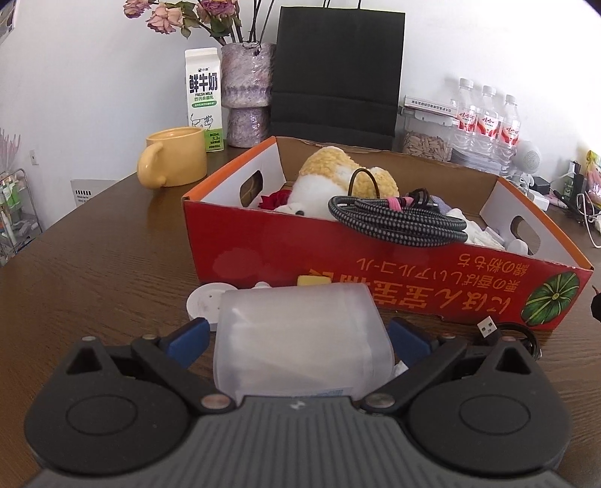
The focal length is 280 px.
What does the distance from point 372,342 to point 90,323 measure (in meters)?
0.200

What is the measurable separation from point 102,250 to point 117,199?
0.148 meters

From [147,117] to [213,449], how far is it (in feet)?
2.980

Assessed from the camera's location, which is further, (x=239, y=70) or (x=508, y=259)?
(x=239, y=70)

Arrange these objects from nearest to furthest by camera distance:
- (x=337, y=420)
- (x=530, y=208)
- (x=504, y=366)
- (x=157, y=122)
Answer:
(x=337, y=420)
(x=504, y=366)
(x=530, y=208)
(x=157, y=122)

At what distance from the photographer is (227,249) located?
0.607ft

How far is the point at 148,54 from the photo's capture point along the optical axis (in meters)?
0.581

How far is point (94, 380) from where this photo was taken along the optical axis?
5.4 cm

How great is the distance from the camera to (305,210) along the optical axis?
21.5 cm

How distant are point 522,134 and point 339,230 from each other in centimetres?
69.5

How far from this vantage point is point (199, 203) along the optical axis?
0.169 m

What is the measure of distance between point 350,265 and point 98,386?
148mm

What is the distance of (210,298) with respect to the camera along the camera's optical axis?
188 millimetres

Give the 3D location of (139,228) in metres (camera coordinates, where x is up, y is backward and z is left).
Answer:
(0.026, -0.285, 0.182)

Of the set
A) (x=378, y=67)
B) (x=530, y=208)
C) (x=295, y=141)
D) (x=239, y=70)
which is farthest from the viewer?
(x=239, y=70)

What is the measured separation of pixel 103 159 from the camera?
0.816 meters

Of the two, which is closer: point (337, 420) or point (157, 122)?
point (337, 420)

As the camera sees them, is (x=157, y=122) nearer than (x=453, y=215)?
No

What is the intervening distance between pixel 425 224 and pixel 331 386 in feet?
0.316

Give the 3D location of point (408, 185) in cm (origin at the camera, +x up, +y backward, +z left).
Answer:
(8.9, -35.5, -15.0)

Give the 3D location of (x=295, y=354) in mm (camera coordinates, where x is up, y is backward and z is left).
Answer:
(-48, -123, 2)

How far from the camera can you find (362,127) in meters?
0.506

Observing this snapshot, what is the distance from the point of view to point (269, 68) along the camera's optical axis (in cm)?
49.5
